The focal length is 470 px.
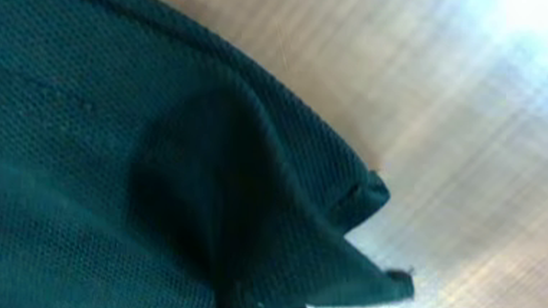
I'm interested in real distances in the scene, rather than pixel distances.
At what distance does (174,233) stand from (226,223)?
0.01 m

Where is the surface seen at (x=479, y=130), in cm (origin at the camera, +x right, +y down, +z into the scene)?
(3.9, -0.5, 8.9)

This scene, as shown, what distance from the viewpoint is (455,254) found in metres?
0.10

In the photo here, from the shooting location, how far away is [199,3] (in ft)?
0.24

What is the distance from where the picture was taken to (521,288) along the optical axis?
109 millimetres

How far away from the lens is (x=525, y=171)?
0.311 ft

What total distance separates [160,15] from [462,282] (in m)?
0.09

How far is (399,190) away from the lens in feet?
0.31

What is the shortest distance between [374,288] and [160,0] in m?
0.07

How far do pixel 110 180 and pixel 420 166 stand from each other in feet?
0.19

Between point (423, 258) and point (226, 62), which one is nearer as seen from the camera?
point (226, 62)

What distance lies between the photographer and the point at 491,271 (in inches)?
4.15

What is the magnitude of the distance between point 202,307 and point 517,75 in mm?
75

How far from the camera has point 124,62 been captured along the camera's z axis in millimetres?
75

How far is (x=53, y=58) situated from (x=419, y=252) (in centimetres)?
8.0

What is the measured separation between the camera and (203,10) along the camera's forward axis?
2.92 inches

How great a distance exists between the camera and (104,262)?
0.09 meters

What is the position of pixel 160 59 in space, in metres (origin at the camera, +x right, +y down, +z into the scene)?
(-0.018, -0.015, 0.075)

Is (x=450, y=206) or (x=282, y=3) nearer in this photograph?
(x=282, y=3)

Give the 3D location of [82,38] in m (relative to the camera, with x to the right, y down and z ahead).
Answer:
(-0.030, -0.018, 0.072)

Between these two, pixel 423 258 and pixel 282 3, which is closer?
pixel 282 3
